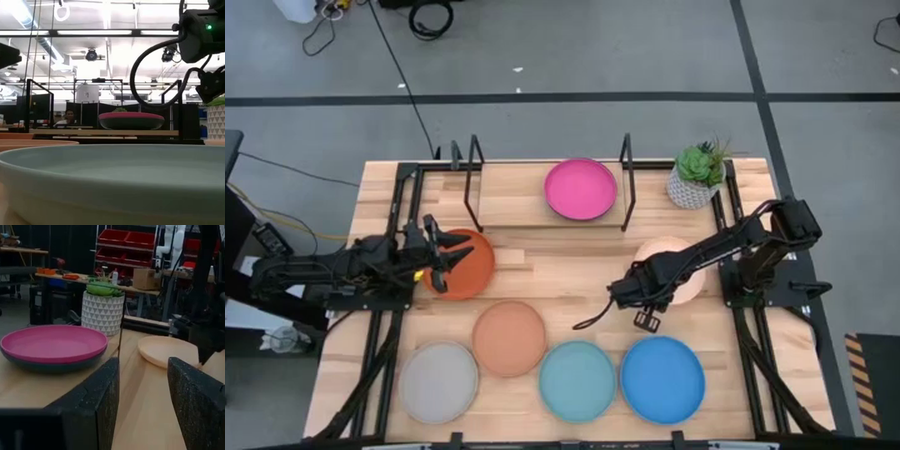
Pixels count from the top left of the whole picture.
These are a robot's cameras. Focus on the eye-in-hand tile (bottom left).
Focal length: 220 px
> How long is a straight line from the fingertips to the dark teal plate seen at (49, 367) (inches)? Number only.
11.3
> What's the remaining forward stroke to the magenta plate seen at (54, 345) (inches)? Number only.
13.1
